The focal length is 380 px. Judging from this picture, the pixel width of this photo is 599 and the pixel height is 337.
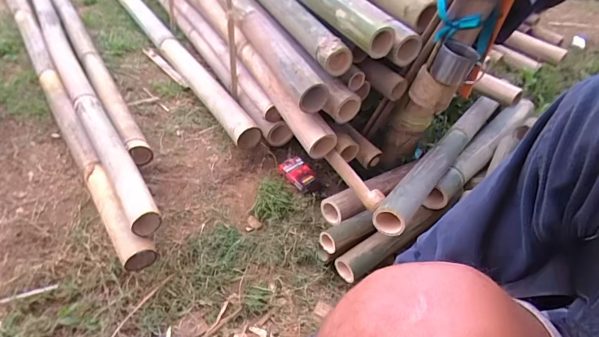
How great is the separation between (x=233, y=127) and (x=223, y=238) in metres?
0.27

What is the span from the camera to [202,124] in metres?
1.08

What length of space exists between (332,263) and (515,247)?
1.754ft

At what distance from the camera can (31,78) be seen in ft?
3.72

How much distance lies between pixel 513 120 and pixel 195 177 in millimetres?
997

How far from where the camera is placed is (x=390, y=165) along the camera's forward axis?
1.04 metres

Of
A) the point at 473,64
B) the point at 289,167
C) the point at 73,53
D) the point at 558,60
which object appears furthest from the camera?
the point at 558,60

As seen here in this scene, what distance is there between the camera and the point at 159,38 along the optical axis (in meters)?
1.37

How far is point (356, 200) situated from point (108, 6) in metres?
1.50

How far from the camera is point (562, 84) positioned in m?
1.61

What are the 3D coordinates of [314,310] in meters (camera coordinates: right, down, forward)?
(0.032, 0.297, 0.785)

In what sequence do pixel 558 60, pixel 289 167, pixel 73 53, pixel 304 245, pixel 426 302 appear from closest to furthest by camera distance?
1. pixel 426 302
2. pixel 304 245
3. pixel 289 167
4. pixel 73 53
5. pixel 558 60

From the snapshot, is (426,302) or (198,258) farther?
(198,258)

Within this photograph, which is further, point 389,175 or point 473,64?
point 389,175

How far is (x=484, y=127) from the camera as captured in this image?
1.12 meters

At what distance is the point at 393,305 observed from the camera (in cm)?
20.4

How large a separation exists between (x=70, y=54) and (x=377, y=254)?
3.434 ft

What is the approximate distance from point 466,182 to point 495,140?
0.20 metres

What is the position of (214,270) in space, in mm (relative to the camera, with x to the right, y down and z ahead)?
(-177, 215, 783)

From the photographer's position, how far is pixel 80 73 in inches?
40.65

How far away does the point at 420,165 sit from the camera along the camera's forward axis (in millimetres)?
820

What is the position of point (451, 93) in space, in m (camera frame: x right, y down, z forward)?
(0.323, -0.158, 0.800)

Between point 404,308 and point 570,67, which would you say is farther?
point 570,67
